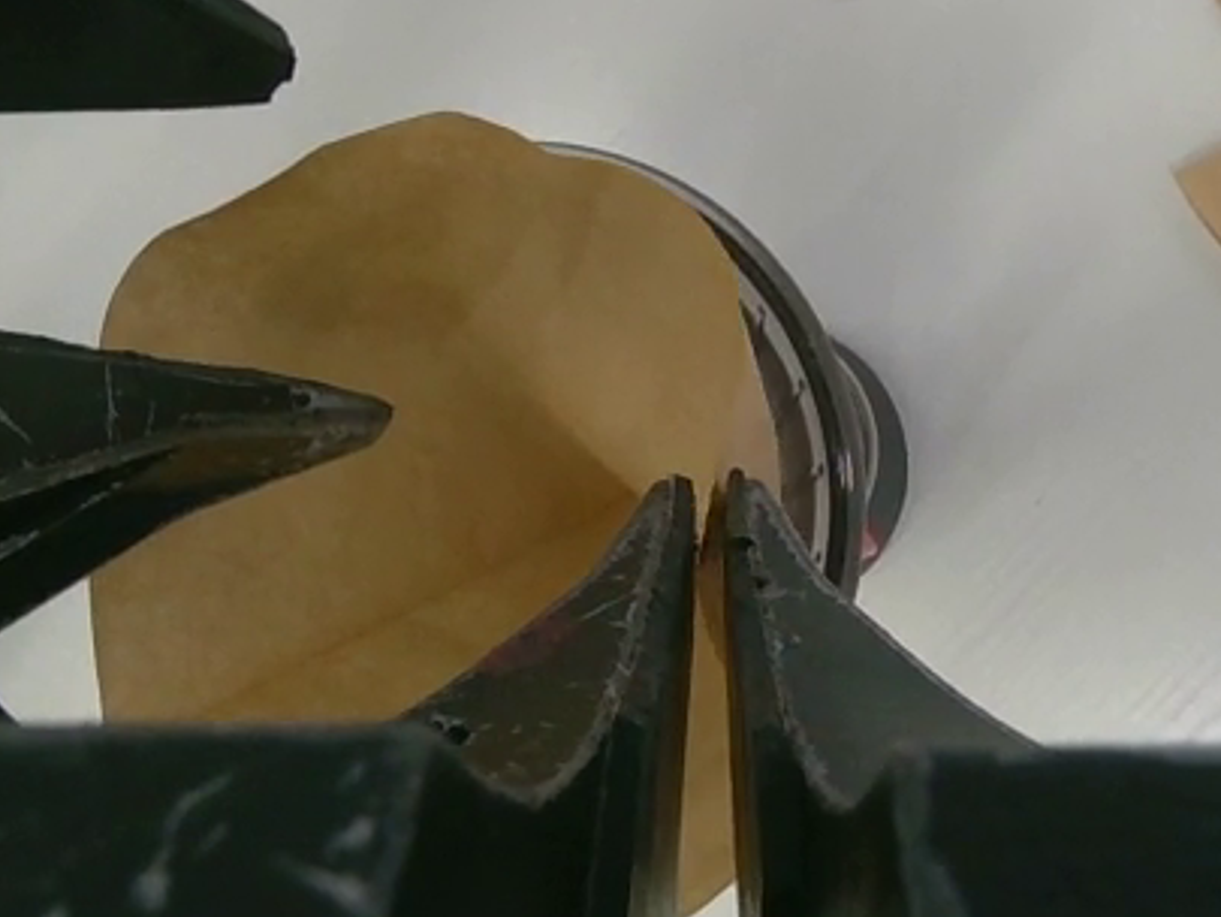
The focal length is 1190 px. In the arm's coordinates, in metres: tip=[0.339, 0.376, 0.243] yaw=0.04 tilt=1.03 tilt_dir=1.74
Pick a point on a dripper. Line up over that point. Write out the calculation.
Dripper: pixel (836, 438)
Where the gripper would land: (858, 511)
Gap right in the picture ≈ 0.014 m
Gap up in the picture ≈ 0.009 m
Picture right, in the arm's axes = (cos(yaw), sin(yaw)) = (cos(0.04), sin(0.04)) = (0.999, 0.040)
Picture up, in the arm's axes = (-sin(yaw), cos(yaw)) = (-0.040, 0.999)
Move = gap right × picture right + gap up × picture up = 0.014 × (0.999, 0.040) + 0.009 × (-0.040, 0.999) = (0.014, 0.010) m
Goal = tip + move = (0.339, 0.376) + (0.014, 0.010) = (0.353, 0.386) m
Distance to move = √(0.014² + 0.010²) = 0.017 m
Lined up already (within 0.02 m)? 0.017 < 0.02, so yes
